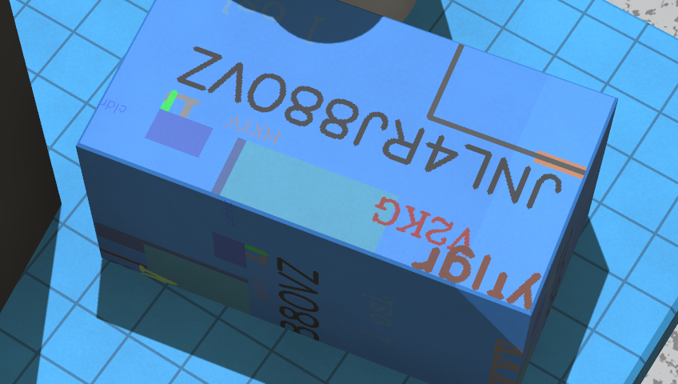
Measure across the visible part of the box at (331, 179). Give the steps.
Real size: about 9.5 cm
Edge pixels: (280, 325), (389, 18)
Apparent size = sqrt((389 - 280)^2 + (325 - 18)^2) = 326 px
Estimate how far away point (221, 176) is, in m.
0.517
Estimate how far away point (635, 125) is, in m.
0.605
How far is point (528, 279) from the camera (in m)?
0.504
